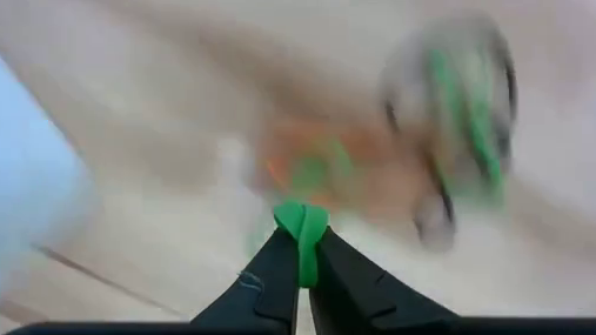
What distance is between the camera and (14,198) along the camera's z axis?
0.168 m

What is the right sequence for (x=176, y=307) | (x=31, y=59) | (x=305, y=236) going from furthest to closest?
(x=176, y=307)
(x=31, y=59)
(x=305, y=236)

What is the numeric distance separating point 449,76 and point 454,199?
0.056 meters

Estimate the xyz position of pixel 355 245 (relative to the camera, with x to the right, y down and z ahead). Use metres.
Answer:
(0.027, 0.037, 0.186)

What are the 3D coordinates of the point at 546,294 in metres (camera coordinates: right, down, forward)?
(0.123, 0.063, 0.196)

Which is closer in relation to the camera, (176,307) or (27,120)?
(27,120)

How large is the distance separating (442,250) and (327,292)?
0.125 meters

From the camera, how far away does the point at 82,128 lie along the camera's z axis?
16.7cm

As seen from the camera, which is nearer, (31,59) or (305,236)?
(305,236)

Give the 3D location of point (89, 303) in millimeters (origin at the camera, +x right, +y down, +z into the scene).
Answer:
(-106, 70, 186)

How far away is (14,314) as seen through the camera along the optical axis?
18.5 centimetres

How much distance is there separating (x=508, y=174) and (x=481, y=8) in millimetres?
74

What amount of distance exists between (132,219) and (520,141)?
182 mm

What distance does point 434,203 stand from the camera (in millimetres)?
183

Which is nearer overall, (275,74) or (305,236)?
(305,236)

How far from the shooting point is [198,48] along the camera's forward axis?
0.163 m

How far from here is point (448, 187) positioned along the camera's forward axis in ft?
0.595

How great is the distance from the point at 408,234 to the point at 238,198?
0.083 m

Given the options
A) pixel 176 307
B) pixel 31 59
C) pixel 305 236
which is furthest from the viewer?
pixel 176 307

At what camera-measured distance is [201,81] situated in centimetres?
16.6

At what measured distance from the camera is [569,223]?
0.189m

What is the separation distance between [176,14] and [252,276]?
0.129 meters

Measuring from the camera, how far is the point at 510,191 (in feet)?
0.602
